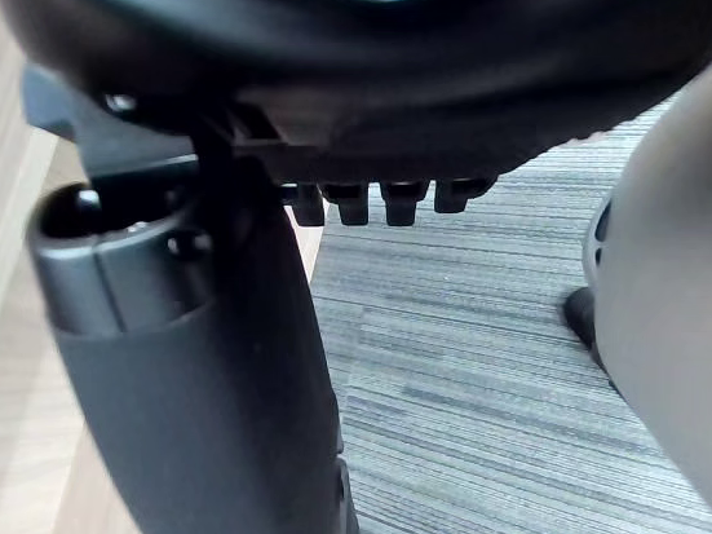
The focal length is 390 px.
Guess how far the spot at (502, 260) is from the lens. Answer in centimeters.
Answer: 59.7 cm
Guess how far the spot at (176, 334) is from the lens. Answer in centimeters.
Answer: 4.7 cm
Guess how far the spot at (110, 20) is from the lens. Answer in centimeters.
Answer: 3.8 cm
